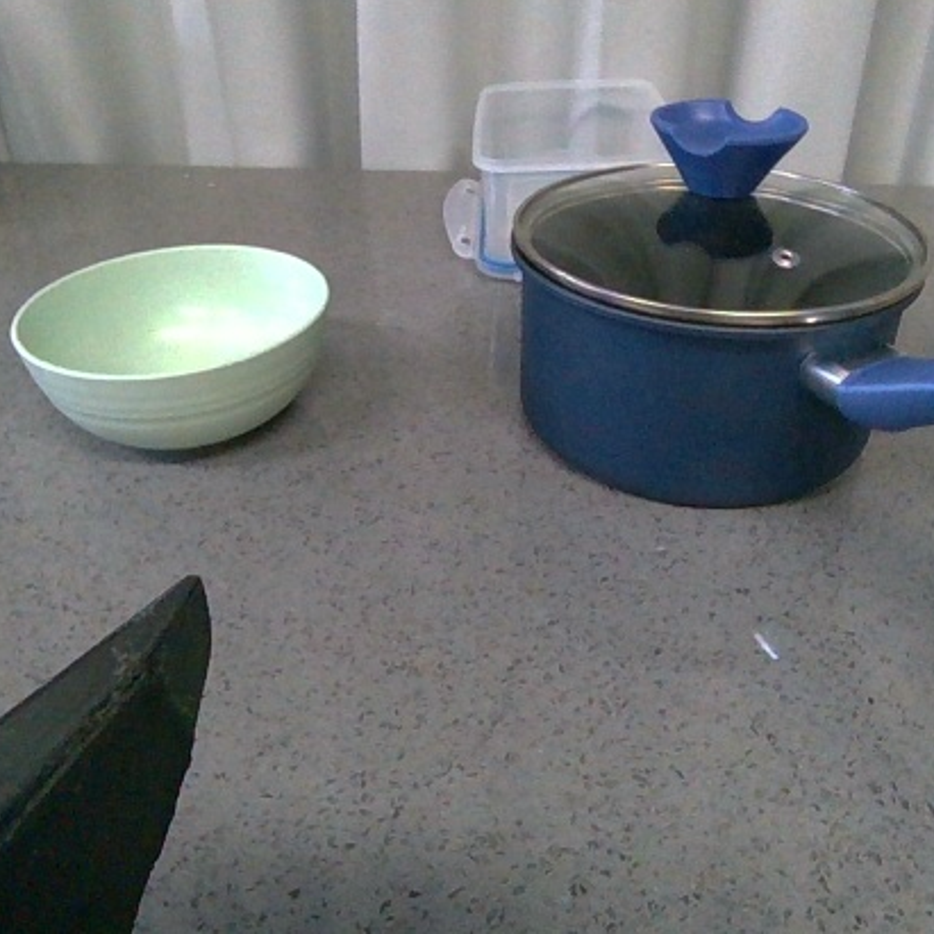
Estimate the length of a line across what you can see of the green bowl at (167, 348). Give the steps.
Physical span ~ 12.3 cm
Edges: (17, 347), (319, 347)
Span in the image = 319 - 17 = 302 px
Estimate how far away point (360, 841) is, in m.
0.238
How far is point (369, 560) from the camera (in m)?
0.333
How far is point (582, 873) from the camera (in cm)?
23.0
